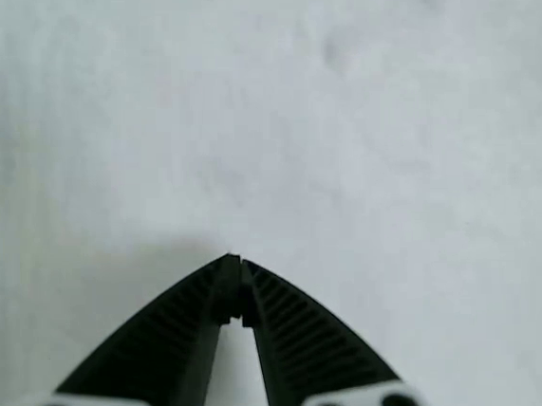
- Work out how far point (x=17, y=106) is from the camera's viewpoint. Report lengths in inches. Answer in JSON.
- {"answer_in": 6.3}
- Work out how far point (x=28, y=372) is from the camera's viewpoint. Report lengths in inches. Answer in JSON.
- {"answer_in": 5.7}
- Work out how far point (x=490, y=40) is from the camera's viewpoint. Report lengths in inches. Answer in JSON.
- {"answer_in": 5.8}
